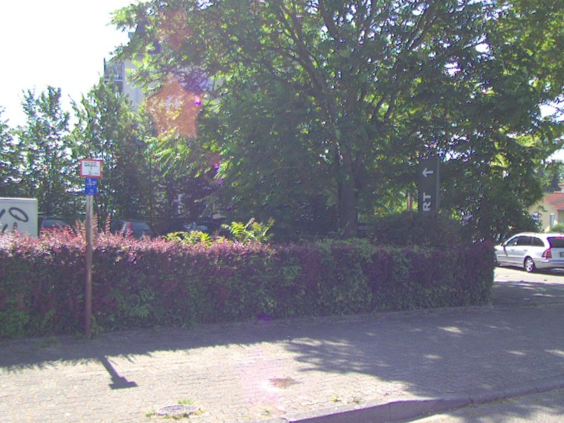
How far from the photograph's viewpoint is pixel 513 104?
11.9m

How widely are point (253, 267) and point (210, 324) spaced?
101 cm

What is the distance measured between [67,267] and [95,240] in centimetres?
48

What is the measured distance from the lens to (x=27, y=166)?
2655 cm

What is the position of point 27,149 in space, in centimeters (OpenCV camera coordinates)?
(-1331, -312, 2834)

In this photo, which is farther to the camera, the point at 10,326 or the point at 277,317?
the point at 277,317

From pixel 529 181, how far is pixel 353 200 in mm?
19512

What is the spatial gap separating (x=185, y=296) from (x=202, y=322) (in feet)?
1.38

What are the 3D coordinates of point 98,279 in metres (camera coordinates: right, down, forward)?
(-2.24, 0.80, 6.60)

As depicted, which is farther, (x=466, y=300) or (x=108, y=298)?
(x=466, y=300)

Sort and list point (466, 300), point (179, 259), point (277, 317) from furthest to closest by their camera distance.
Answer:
point (466, 300) → point (277, 317) → point (179, 259)

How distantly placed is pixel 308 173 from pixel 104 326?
34.7 feet

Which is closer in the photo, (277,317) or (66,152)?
(277,317)

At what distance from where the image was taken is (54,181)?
88.8 feet

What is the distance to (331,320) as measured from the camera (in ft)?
27.3

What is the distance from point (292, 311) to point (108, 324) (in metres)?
2.85

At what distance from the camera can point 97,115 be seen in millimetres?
27659

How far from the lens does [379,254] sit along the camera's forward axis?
368 inches

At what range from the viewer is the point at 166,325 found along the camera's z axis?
715cm

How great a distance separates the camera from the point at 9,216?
786 centimetres

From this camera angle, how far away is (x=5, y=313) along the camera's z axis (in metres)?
5.97

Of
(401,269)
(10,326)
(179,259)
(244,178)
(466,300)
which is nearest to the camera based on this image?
(10,326)

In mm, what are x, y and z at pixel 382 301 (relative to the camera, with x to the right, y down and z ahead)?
(1653, 1454, 9429)
